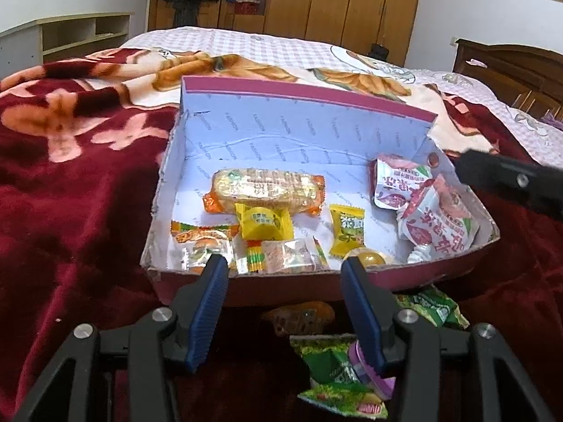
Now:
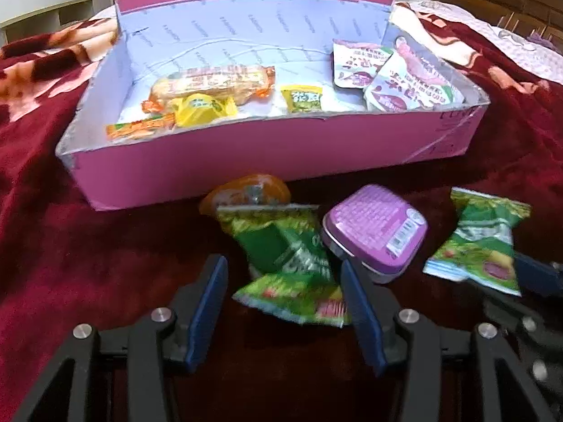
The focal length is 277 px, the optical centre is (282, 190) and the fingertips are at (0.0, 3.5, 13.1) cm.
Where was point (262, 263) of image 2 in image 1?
[320, 376]
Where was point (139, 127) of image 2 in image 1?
[206, 234]
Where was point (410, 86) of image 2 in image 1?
[439, 221]
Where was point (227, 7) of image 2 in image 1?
[289, 108]
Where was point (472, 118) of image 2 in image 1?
[481, 252]
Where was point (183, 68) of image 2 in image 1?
[239, 160]
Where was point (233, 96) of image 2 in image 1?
[289, 208]
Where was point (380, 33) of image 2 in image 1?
[416, 146]
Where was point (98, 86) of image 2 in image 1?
[167, 181]
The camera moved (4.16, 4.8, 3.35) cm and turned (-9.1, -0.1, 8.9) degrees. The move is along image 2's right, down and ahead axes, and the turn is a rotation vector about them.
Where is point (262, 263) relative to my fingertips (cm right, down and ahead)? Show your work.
In image 1: (320, 376)
Lens distortion: too large to triangulate
Depth by eye ≈ 11.4 cm
Right of the camera = (x - centre x) * depth / focal length = (262 - 282) * 11.4 / 277 = -0.8 cm
Down from the camera = (y - centre y) * depth / focal length = (263 - 190) * 11.4 / 277 = 3.0 cm
Offset = (right, down, depth) - fingertips = (-0.8, 3.0, 11.4) - (0.0, 3.5, 13.1) = (-0.8, -0.5, -1.7) cm
Between the fingers? yes
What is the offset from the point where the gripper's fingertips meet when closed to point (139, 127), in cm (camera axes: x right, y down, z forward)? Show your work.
In image 1: (206, 234)
Lens distortion: too large to triangulate
Depth by eye ≈ 15.3 cm
Right of the camera ≈ -8.9 cm
Down from the camera ≈ -3.9 cm
Offset = (right, down, depth) - fingertips = (-8.9, -3.9, 15.3) - (0.0, 3.5, 13.1) = (-8.9, -7.4, 2.2) cm
Between the fingers? no
